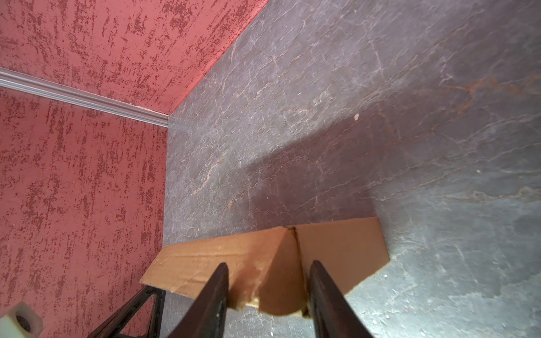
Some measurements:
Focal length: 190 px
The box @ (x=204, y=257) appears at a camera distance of 0.140 meters.
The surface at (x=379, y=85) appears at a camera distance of 0.210 meters.
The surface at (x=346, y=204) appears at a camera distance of 0.221 meters.
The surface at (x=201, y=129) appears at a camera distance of 0.515 meters.
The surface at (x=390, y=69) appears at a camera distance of 0.204 meters.
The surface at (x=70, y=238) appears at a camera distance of 0.528 meters.
